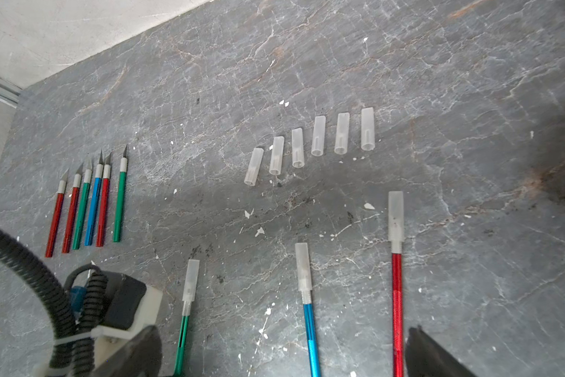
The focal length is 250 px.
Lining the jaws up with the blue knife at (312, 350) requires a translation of 2.2 centimetres to the right and 11.1 centimetres down.
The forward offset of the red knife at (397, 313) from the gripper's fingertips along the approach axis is 7.5 centimetres.
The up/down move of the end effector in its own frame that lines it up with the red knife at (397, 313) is 7.6 centimetres down.
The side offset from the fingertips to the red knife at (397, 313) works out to 8.8 centimetres to the right.
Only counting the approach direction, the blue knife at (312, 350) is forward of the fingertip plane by 7.0 centimetres.
